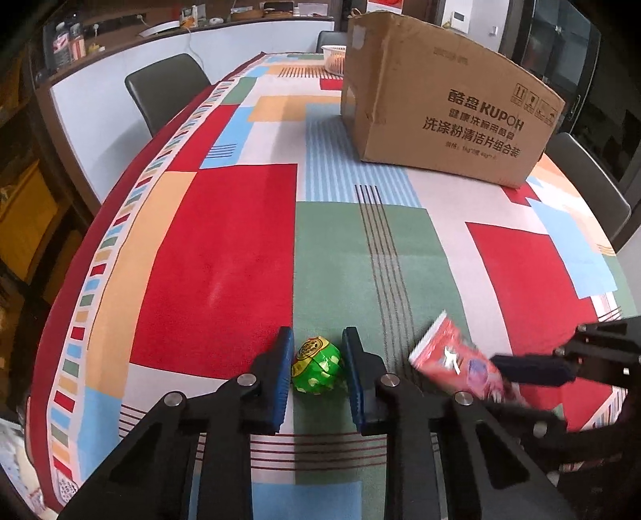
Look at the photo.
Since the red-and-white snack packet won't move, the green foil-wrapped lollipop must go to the right in the image to meet it.
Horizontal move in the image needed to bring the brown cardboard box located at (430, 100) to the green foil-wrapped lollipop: left.
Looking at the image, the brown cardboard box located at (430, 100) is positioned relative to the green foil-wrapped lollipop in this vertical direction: up.
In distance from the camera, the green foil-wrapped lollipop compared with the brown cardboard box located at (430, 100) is closer.
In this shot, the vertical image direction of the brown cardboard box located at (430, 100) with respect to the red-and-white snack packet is up.
